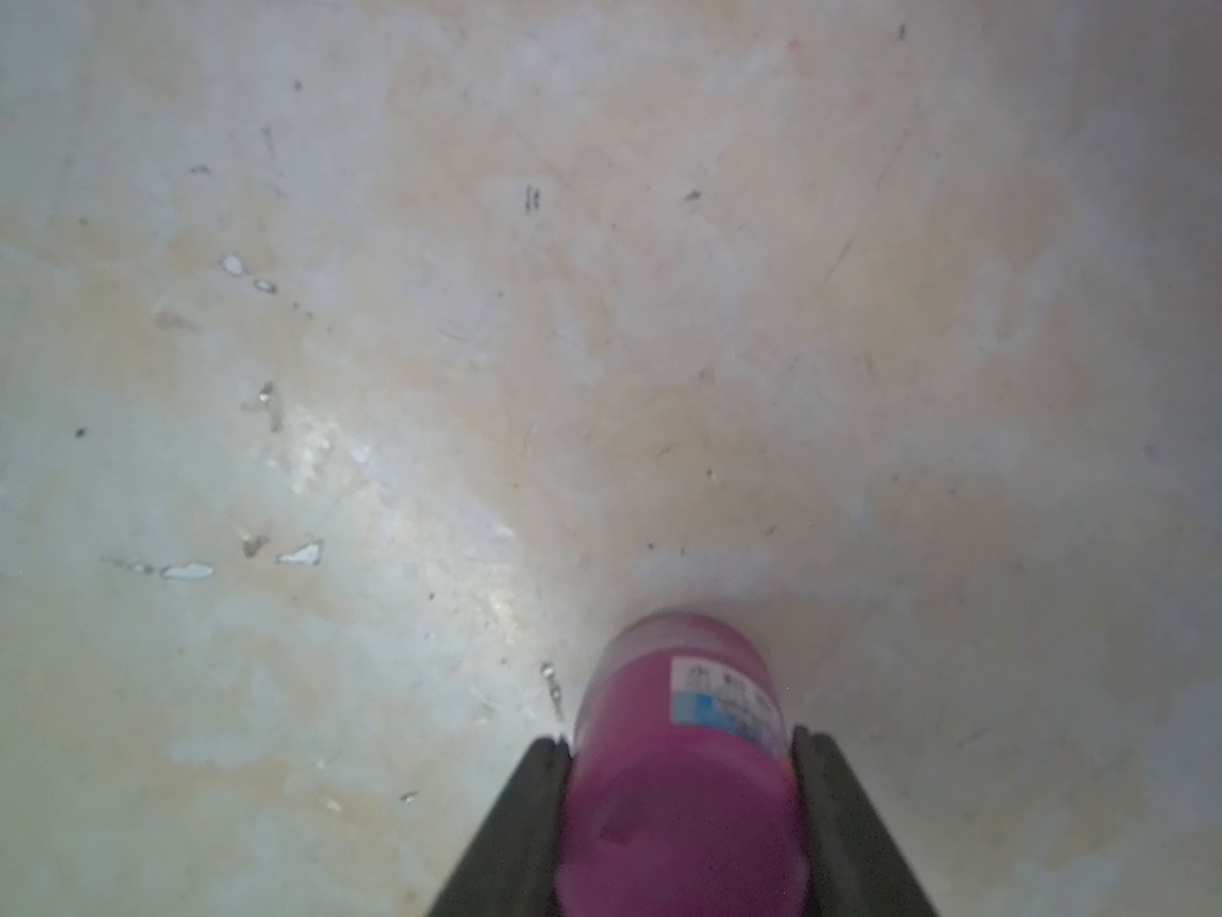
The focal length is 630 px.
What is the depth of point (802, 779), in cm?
8.2
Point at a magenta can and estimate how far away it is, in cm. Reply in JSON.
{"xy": [685, 801], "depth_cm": 7.5}
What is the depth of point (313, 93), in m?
0.104
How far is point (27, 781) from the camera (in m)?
0.122
